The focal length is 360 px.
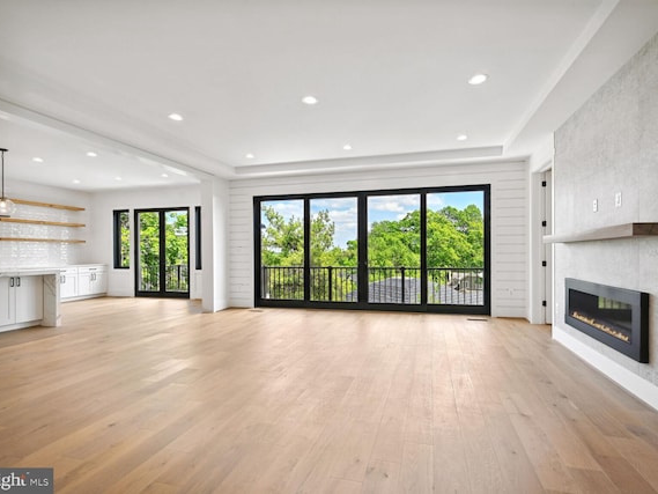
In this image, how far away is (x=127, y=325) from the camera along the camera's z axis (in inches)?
226

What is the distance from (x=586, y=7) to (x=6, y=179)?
10.3m

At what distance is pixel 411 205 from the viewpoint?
659cm

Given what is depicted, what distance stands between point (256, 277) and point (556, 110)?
5.88 meters

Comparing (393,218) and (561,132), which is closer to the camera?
(561,132)

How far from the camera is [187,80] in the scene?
3435mm

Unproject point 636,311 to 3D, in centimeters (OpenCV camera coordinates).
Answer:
(237, 50, 266)

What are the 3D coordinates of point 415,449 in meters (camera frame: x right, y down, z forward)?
(0.50, 1.17, 2.04)

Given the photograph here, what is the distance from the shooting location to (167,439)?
7.30 feet

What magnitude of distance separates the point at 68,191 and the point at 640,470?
1142 centimetres

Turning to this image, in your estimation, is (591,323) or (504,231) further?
(504,231)

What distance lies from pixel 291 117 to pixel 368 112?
921mm

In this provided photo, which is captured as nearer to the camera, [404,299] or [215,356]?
[215,356]

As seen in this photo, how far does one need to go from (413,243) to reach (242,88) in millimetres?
4124

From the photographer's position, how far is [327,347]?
428 centimetres

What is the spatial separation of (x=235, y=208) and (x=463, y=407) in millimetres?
6171

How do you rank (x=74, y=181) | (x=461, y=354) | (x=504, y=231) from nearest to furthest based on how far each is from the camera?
(x=461, y=354) < (x=504, y=231) < (x=74, y=181)

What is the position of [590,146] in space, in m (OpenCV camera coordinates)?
(2.65, -1.02, 3.51)

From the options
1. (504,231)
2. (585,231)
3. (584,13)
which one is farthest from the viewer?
(504,231)

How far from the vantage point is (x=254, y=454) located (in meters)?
2.04

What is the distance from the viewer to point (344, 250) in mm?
7001

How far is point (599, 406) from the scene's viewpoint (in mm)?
2574

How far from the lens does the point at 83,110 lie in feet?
13.2
